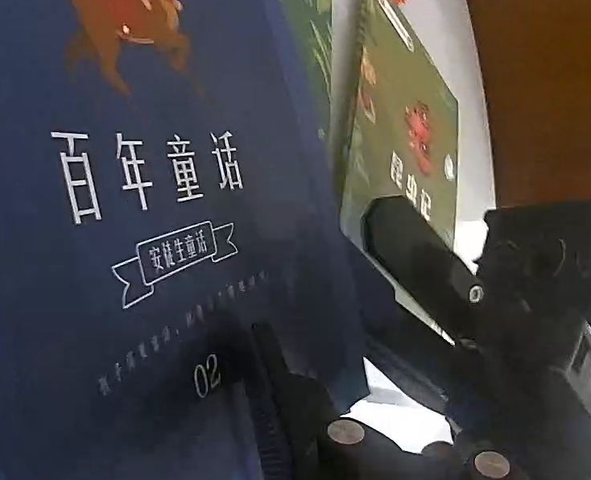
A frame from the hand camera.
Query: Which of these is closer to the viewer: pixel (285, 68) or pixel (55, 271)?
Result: pixel (55, 271)
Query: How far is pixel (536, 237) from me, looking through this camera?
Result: ~9.0 inches
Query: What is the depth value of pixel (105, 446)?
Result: ~3.3 inches
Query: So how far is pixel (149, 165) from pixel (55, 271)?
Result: ~1.6 inches
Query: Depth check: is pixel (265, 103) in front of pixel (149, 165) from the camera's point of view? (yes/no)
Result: no
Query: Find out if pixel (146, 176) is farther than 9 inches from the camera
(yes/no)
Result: no
